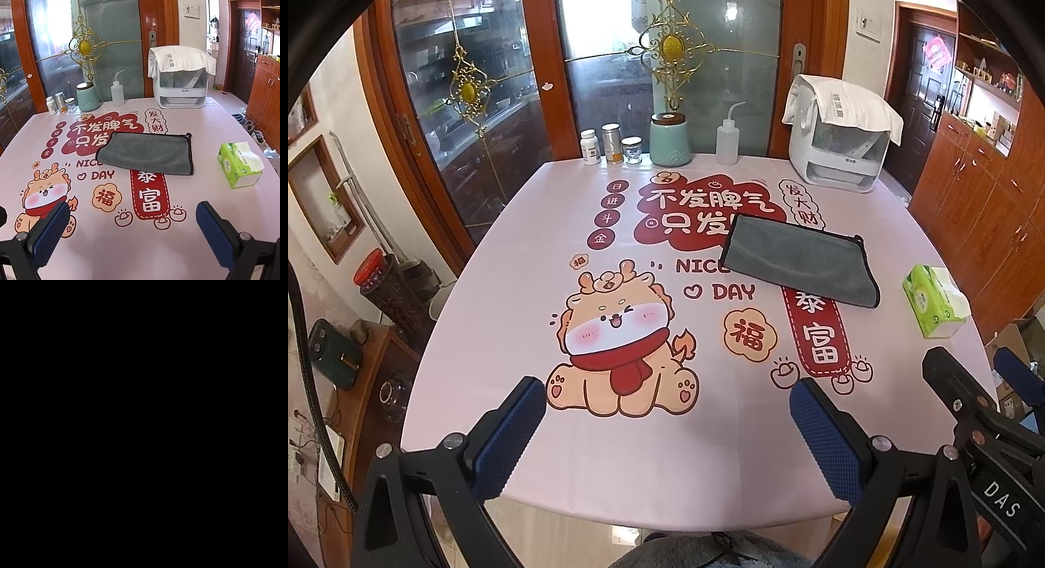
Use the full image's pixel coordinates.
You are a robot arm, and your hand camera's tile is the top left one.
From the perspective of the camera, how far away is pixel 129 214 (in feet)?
1.16

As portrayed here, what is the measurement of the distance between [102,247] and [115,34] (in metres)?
0.89

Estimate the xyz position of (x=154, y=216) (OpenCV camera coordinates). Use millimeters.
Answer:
(36, 181, 348)

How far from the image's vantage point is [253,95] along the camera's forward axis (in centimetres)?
181.1

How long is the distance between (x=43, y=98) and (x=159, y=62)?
27.55 inches

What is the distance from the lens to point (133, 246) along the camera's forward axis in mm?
291

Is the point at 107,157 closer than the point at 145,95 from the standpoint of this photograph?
Yes

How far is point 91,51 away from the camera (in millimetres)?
724

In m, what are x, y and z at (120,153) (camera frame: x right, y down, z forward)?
(-0.061, 0.043, 0.510)

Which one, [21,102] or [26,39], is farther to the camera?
[21,102]

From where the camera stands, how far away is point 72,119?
744 millimetres

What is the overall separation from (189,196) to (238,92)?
3213mm

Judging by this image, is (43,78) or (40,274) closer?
(40,274)

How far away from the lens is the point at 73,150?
55.5 cm

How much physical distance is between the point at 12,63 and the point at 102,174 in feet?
3.08

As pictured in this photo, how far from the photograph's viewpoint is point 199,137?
1.898 ft

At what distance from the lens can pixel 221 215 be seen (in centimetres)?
33.2
